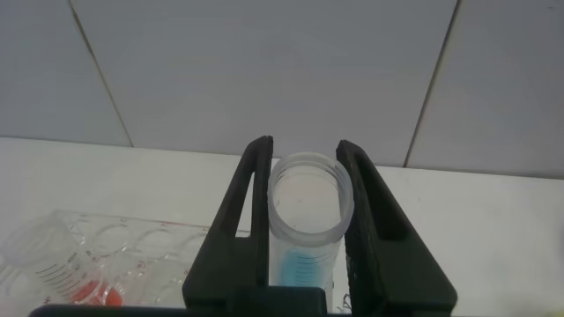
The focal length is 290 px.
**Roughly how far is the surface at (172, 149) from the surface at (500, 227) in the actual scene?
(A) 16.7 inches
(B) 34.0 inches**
A

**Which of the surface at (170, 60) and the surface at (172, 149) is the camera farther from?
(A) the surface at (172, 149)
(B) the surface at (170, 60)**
A

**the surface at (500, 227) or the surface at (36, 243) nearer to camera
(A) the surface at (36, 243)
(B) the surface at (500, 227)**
A

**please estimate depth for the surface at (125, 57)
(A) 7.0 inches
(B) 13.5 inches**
B

